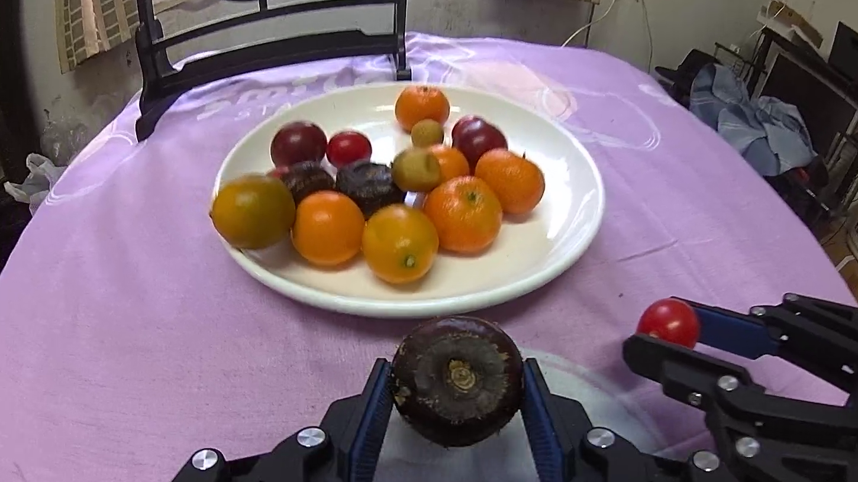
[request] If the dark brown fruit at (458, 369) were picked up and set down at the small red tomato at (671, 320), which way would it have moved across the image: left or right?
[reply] right
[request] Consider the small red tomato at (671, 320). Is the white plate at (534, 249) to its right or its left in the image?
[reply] left
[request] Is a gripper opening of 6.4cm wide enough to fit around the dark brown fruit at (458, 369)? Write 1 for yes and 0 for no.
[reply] 1
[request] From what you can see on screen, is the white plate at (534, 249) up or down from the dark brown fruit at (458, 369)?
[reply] up
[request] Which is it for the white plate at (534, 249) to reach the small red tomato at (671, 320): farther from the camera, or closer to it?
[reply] closer
